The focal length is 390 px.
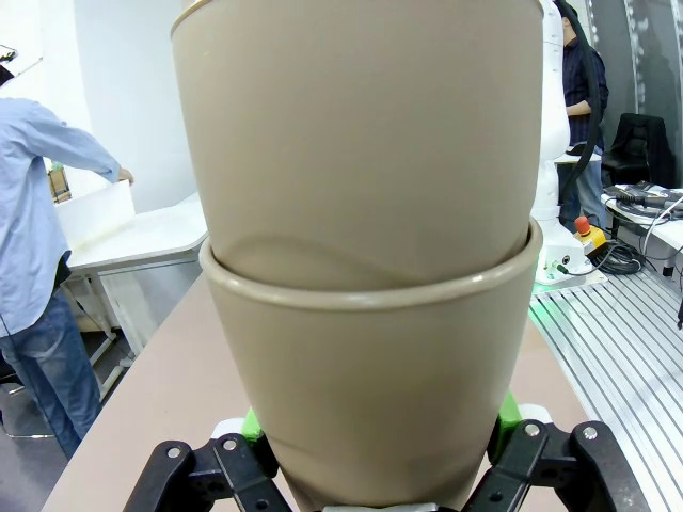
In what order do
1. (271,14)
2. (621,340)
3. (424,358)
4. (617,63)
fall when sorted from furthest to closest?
(617,63) → (621,340) → (424,358) → (271,14)

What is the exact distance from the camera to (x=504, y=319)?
0.237 ft

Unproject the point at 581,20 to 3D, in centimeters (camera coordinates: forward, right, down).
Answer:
(272.6, 232.6, -236.3)

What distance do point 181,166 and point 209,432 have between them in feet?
8.167

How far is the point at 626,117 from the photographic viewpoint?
2138 mm

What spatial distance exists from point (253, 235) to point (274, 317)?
15 mm

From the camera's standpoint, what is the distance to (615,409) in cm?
46.2

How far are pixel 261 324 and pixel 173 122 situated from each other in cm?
281.7

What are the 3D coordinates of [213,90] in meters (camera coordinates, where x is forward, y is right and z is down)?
(0.058, -0.022, -0.029)

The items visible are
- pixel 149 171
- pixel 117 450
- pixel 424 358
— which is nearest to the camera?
pixel 424 358

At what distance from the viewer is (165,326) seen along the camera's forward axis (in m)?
0.641

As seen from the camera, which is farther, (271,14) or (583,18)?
(583,18)

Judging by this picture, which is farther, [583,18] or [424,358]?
[583,18]

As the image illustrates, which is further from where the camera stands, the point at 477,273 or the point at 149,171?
the point at 149,171

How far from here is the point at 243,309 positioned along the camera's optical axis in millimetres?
73

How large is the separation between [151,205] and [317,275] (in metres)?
2.353

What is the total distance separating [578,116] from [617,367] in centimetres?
202.1

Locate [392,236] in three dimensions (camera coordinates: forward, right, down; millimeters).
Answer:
(62, 8, -4)

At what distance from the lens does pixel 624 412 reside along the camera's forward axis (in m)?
0.449

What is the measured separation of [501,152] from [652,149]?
2725 millimetres

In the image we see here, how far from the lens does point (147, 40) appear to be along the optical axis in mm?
2036

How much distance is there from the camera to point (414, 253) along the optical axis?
0.063 m

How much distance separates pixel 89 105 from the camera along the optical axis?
5.078 ft
